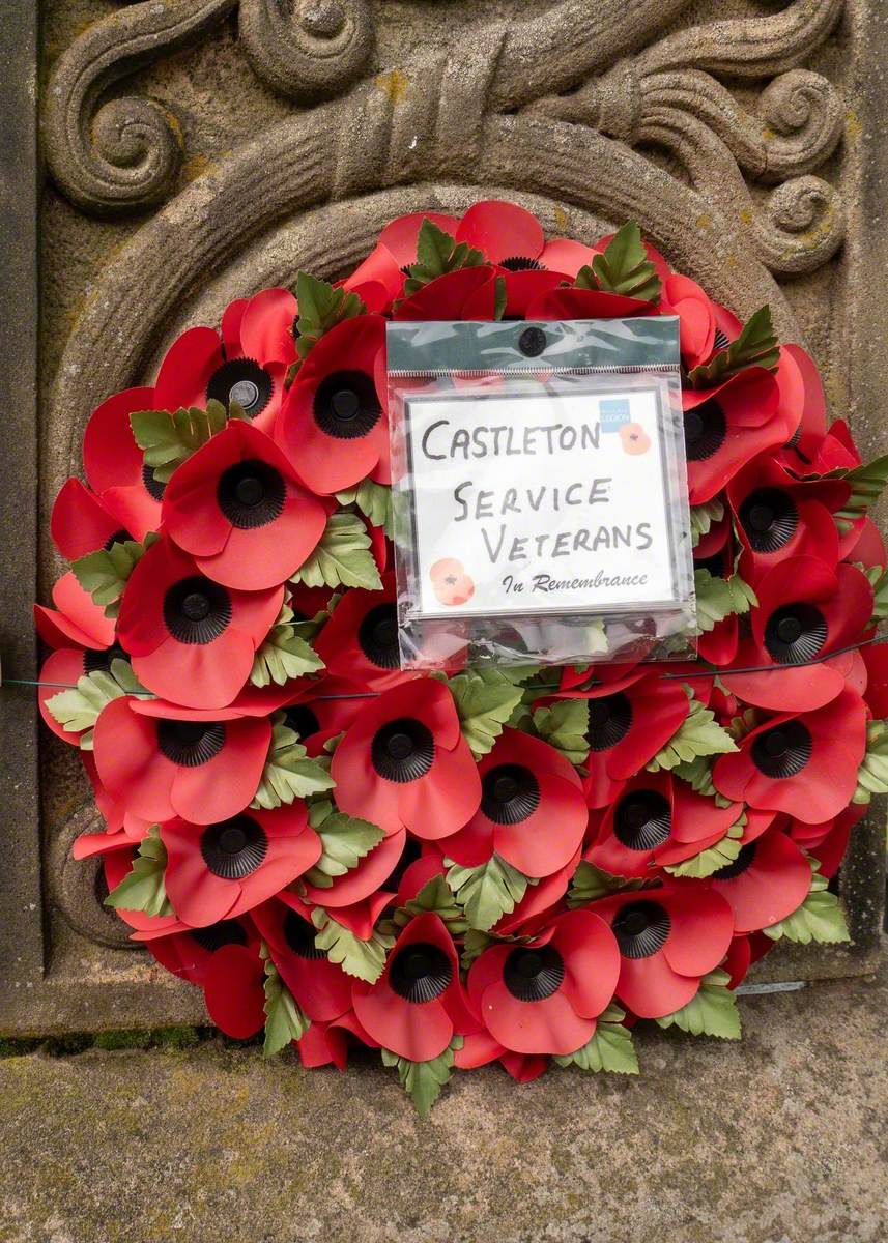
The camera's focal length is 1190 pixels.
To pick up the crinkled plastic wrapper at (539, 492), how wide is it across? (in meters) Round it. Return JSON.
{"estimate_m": 0.14}
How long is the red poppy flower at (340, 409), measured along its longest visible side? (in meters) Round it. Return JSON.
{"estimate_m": 0.08}
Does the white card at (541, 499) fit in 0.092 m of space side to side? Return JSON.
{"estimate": false}
